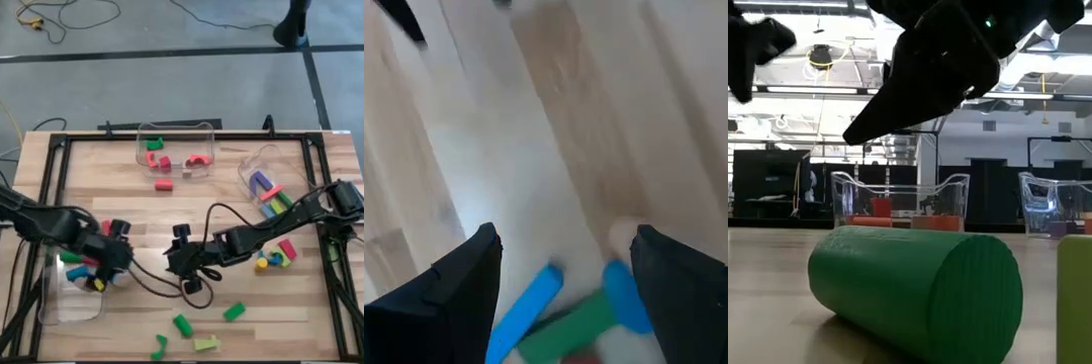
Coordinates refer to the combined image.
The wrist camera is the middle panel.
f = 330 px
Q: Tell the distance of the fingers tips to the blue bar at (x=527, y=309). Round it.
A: Roughly 12 centimetres
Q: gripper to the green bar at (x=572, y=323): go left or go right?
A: Right
